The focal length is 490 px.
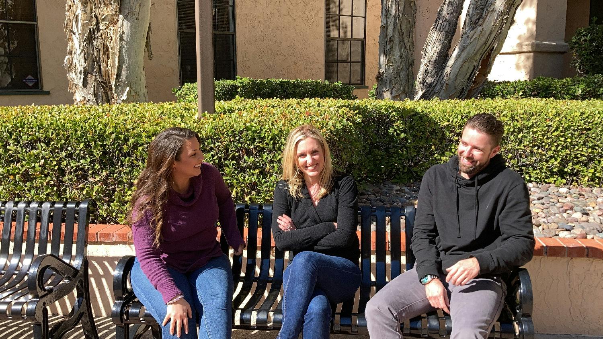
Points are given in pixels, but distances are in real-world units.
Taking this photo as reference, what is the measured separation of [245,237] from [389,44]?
15.6ft

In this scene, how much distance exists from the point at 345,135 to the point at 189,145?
5.06ft

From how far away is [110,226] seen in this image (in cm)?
376

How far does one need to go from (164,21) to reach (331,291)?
28.1 ft

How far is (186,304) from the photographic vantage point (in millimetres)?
2594

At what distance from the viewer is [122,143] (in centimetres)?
379

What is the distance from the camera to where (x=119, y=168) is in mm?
3834

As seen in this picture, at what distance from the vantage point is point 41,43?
29.2 feet

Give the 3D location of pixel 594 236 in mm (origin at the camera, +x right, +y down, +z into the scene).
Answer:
(2358, 538, 3953)

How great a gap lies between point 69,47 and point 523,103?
532 cm

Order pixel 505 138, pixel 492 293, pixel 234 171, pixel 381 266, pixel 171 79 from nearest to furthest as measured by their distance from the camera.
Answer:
pixel 492 293 < pixel 381 266 < pixel 234 171 < pixel 505 138 < pixel 171 79

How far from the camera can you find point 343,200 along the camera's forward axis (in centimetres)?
297

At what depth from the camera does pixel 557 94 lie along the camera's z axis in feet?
28.6

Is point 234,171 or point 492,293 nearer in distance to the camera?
point 492,293

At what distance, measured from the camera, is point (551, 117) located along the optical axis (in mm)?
5020

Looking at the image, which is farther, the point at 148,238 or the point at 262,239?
the point at 262,239

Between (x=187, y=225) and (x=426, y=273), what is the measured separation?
1.37 meters

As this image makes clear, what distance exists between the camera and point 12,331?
350cm

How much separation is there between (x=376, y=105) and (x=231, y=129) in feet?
6.88

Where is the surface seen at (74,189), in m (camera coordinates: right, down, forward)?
(-1.82, 0.16, 3.95)

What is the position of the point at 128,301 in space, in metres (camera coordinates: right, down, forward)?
(-0.99, 0.75, 2.80)

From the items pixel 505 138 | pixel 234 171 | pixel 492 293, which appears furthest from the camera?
pixel 505 138
